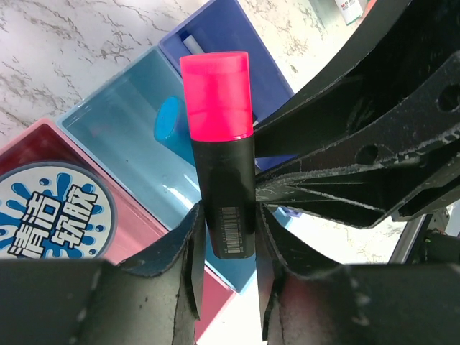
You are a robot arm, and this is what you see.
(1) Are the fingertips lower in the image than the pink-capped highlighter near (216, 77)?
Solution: Yes
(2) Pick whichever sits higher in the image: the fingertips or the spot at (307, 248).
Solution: The fingertips
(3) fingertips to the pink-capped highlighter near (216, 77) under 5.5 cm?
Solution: No
